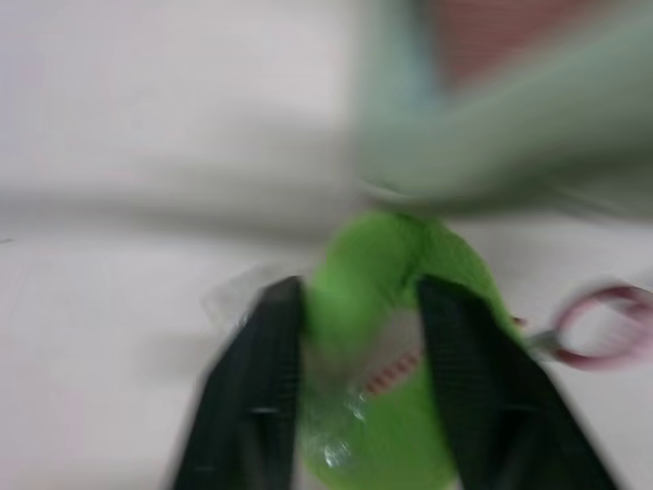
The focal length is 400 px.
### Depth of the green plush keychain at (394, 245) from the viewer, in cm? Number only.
10.3

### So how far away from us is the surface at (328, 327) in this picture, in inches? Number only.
3.8

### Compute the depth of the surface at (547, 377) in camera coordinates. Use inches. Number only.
2.6

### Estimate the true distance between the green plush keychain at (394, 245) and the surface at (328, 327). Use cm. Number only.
2.7

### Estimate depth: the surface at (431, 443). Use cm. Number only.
9.0

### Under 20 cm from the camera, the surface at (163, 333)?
Yes

